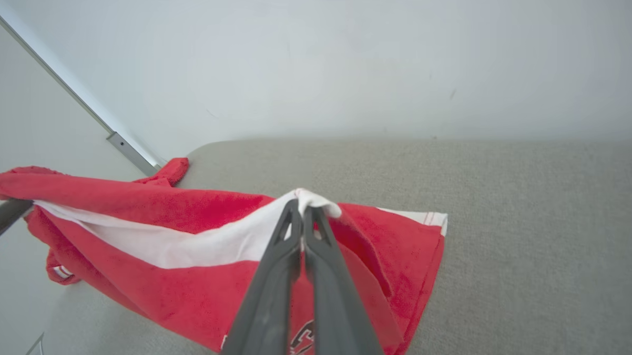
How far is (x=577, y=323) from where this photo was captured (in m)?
0.16

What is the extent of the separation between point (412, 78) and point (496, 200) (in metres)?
0.26

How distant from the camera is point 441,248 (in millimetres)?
225

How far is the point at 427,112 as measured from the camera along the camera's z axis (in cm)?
45.3

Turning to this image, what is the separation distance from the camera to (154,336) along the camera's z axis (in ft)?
0.95

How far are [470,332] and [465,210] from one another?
111 millimetres

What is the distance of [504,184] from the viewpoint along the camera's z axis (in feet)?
0.82

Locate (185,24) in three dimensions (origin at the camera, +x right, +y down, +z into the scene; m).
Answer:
(-0.262, -0.308, 0.530)

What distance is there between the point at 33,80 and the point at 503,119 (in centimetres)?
111.8

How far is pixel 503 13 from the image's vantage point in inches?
12.72

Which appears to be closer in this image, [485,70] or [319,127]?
[485,70]

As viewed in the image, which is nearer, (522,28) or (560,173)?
(560,173)

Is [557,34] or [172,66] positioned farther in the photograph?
[172,66]

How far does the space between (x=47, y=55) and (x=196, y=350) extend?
96.1 centimetres

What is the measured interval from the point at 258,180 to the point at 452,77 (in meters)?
0.34

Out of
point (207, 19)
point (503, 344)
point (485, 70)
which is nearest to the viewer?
point (503, 344)

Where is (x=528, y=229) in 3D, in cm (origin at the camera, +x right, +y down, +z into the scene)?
(17.9, 4.3, 21.1)

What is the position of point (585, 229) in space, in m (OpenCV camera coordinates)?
(0.214, 0.041, 0.194)

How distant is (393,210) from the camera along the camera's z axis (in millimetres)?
274

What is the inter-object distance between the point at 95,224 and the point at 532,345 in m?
0.32

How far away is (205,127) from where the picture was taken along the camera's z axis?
0.76m

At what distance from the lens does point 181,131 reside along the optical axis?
0.82m

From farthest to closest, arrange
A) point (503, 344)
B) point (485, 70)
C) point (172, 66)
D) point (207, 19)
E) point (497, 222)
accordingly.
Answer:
point (172, 66) → point (207, 19) → point (485, 70) → point (497, 222) → point (503, 344)
